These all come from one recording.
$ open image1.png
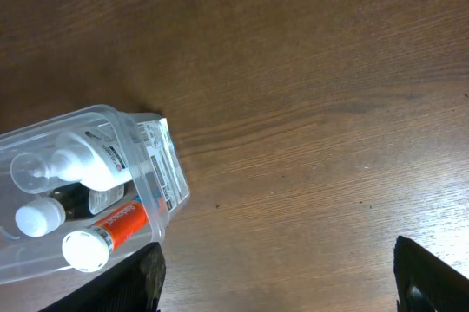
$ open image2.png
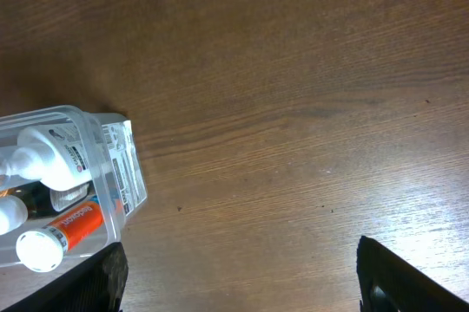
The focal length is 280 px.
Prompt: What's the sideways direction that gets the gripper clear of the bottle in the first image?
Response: right

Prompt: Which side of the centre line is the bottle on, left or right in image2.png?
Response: left

